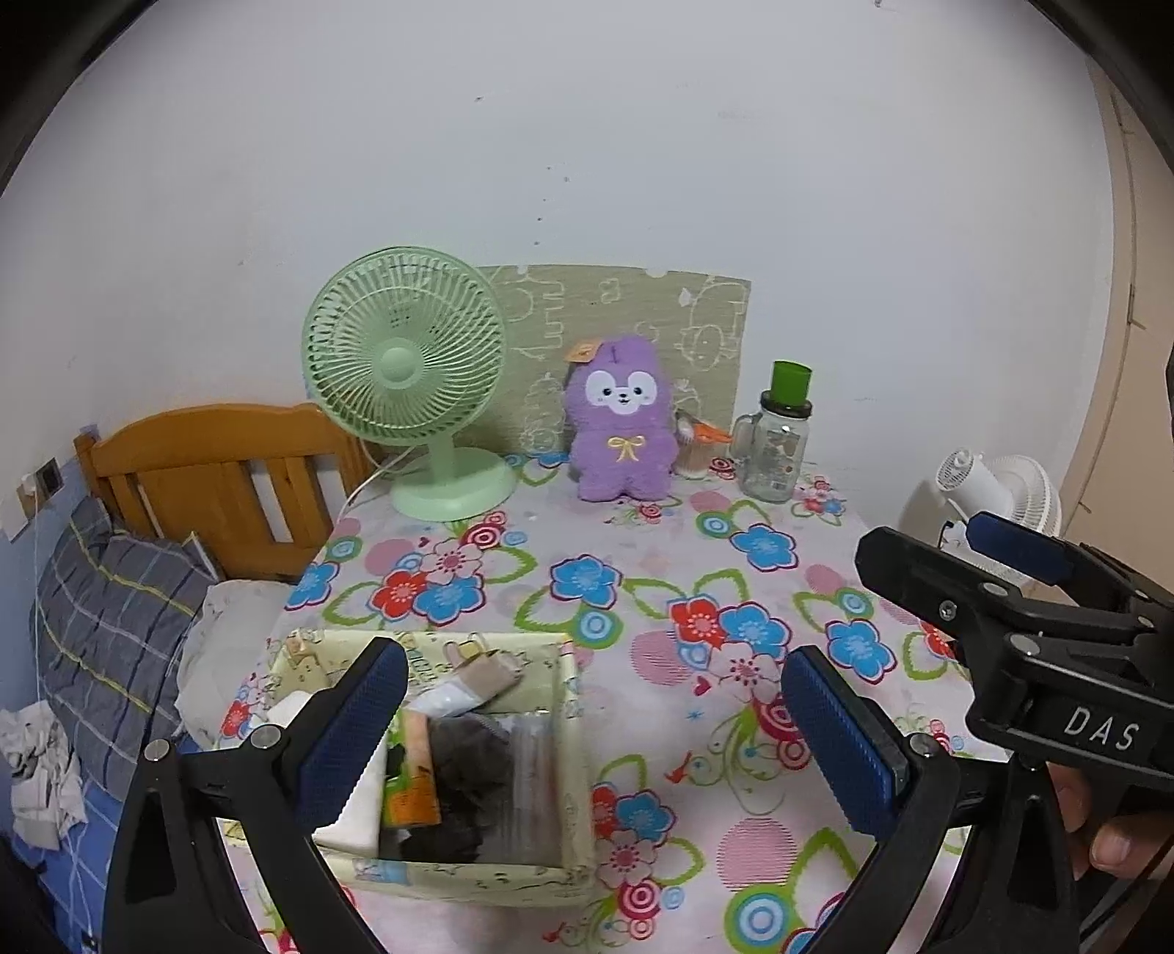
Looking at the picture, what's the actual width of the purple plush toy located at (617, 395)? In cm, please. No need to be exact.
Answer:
12
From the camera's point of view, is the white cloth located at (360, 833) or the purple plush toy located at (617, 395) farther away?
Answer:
purple plush toy
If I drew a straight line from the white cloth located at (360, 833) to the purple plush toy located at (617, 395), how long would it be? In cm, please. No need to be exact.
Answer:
52
